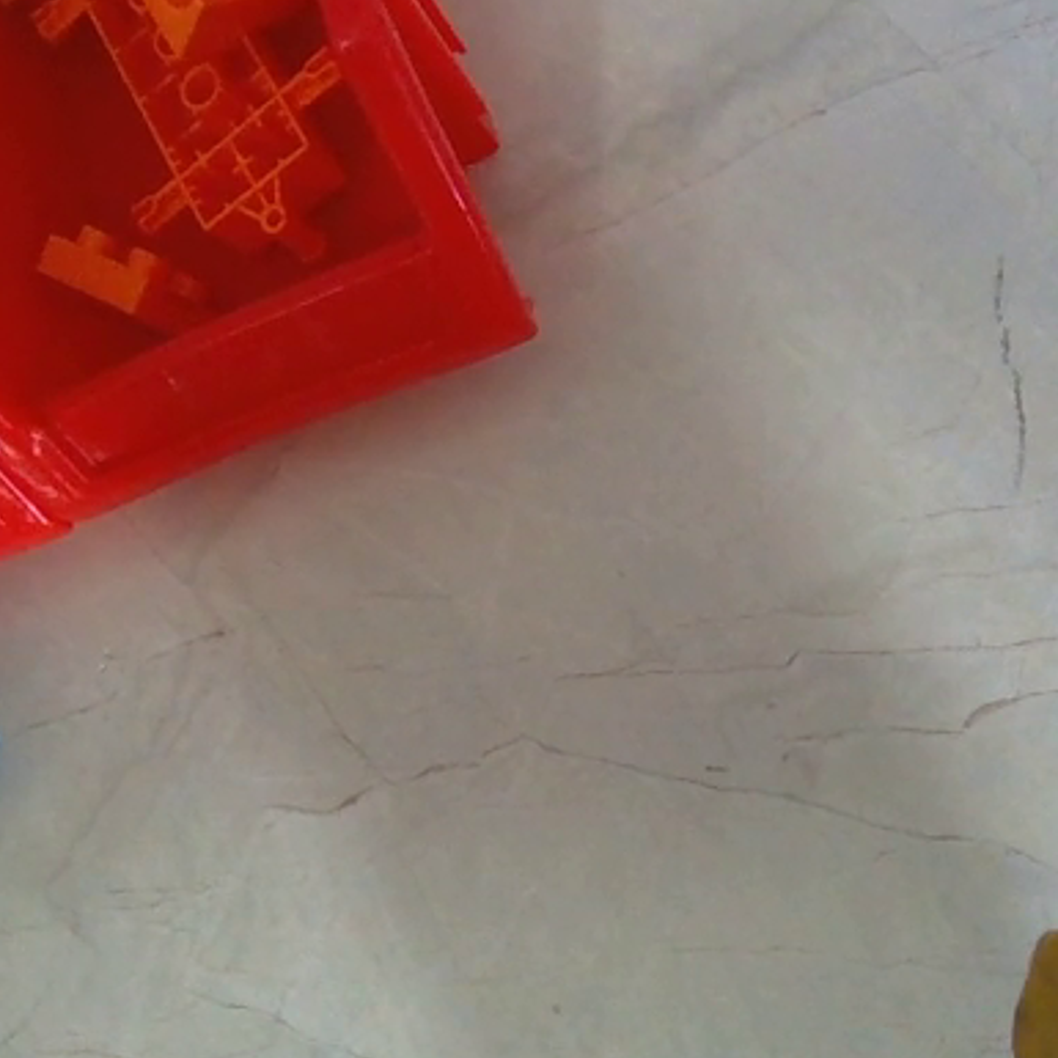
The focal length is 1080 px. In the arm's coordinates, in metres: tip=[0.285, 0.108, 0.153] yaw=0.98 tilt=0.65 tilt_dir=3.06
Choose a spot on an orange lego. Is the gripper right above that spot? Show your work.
Orange lego: at (136, 284)
Where the gripper would land: (711, 818)
Error right in the picture ~ -0.117 m
Error up in the picture ~ 0.117 m
Picture right, in the arm's axes = (cos(yaw), sin(yaw)) = (cos(0.98), sin(0.98)) = (0.557, 0.830)
Picture up, in the arm's axes = (-sin(yaw), cos(yaw)) = (-0.830, 0.557)
Move = error right * picture right + error up * picture up = -0.117 * (0.557, 0.830) + 0.117 * (-0.830, 0.557) = (-0.162, -0.032) m
New position = tip + move = (0.285, 0.108) + (-0.162, -0.032) = (0.123, 0.076) m
Length of the move = sqrt((-0.162)**2 + (-0.032)**2) = 0.165 m
Lined up (within 0.02 m)? 0.165 >= 0.02, so no
